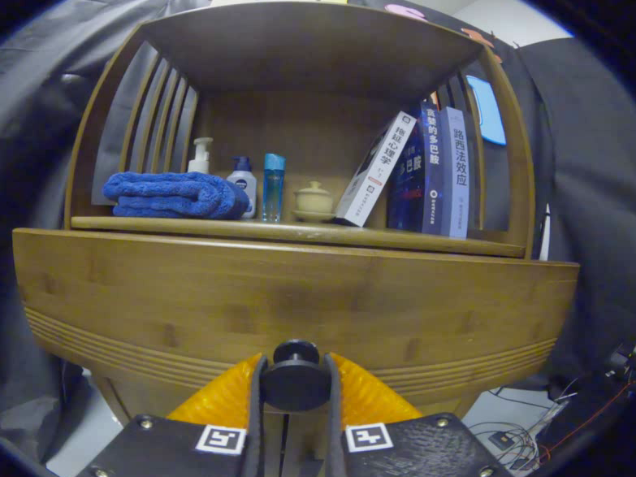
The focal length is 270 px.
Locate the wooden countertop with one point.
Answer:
[422, 239]

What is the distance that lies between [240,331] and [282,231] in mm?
106

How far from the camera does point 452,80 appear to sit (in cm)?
38.1

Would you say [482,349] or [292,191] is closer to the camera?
[482,349]

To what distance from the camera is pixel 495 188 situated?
1.123 feet

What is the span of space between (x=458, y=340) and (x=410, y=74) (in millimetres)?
561

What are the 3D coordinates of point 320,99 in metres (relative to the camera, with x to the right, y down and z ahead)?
(0.013, -0.395, 0.575)

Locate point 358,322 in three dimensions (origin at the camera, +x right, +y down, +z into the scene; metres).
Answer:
(0.025, 0.057, 0.151)

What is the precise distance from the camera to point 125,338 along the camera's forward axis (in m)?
0.141

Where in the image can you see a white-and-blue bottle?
[243, 183]

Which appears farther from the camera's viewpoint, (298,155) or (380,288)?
(298,155)

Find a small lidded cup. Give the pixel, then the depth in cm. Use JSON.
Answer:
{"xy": [313, 201], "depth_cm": 47.4}

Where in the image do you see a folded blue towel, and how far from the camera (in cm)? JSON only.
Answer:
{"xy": [175, 196], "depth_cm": 26.8}

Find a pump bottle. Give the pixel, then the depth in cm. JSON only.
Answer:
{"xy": [200, 156], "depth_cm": 48.1}

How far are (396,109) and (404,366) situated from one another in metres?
0.669

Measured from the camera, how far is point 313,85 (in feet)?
1.761

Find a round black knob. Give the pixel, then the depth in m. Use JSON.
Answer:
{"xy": [296, 377], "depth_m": 0.110}

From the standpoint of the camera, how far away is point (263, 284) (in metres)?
0.144

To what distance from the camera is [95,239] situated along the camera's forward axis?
0.131 meters

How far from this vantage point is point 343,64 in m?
0.431

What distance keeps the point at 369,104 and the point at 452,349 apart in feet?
2.112

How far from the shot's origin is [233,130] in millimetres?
560

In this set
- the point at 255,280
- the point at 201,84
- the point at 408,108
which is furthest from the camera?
the point at 408,108
